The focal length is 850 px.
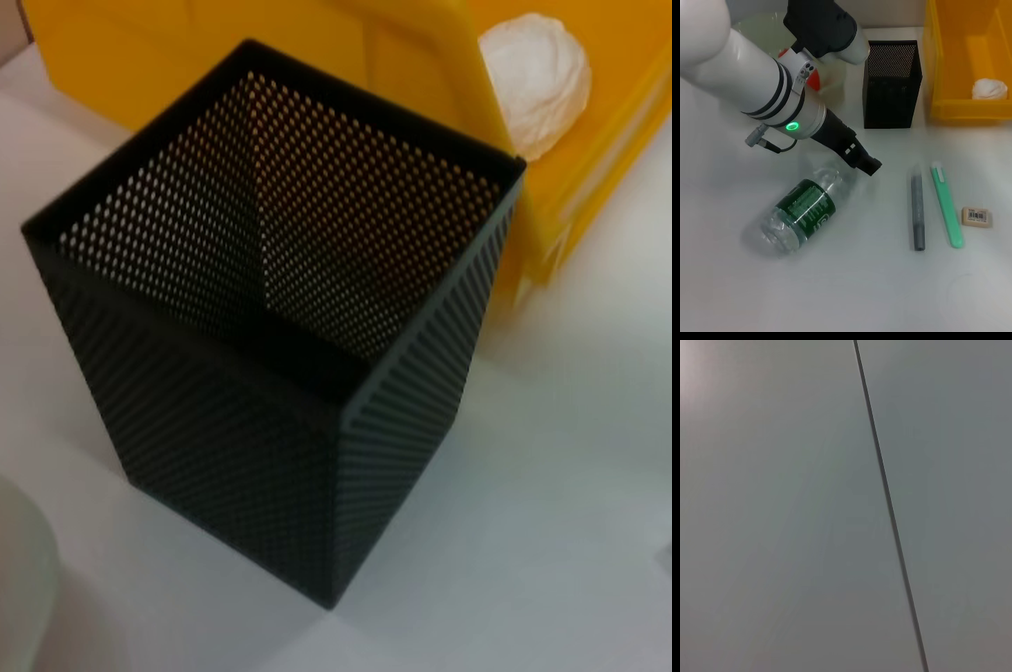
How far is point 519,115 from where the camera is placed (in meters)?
0.289

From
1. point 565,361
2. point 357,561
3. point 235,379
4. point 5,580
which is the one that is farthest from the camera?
point 565,361

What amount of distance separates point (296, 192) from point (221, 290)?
0.036 m

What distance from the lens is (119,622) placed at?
22.9cm

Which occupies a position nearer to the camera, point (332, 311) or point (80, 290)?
point (80, 290)

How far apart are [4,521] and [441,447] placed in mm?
125

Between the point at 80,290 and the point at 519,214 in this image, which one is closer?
the point at 80,290

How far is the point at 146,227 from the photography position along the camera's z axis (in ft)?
0.637

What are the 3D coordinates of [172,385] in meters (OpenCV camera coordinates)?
(-0.033, 0.010, 0.174)

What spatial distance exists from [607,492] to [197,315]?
0.131 m

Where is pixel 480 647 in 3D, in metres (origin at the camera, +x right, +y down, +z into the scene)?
(0.038, 0.083, 0.226)

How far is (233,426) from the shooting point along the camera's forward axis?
0.564 ft

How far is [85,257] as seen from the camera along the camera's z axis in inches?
7.09

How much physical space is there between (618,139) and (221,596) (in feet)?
0.577

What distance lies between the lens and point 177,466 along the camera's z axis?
21.3 centimetres

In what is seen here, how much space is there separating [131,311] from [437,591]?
12.5cm

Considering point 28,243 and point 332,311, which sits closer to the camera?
point 28,243

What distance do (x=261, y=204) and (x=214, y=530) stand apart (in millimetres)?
91

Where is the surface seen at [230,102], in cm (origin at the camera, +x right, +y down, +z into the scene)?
(-2.4, -5.4, 20.0)

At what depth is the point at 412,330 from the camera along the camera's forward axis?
0.503ft

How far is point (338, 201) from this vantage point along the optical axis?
0.712ft

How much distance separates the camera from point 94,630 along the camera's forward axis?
228 mm

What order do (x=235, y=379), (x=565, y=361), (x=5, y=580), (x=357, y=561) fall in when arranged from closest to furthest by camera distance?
1. (x=235, y=379)
2. (x=5, y=580)
3. (x=357, y=561)
4. (x=565, y=361)
